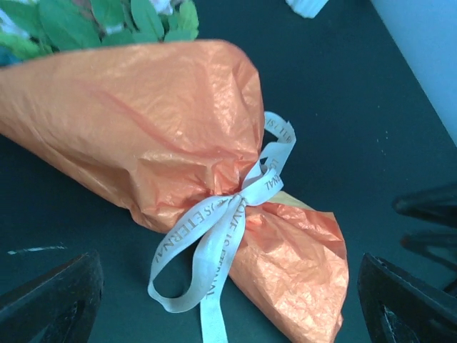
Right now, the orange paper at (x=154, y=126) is 165 mm from the gripper tips.
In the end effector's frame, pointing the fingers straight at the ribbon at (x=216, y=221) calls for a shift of 14 mm left and 75 mm down.
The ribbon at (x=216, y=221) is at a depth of 250 mm.
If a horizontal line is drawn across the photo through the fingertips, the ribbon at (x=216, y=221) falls above it.
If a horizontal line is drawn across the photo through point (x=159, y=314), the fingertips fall above it.
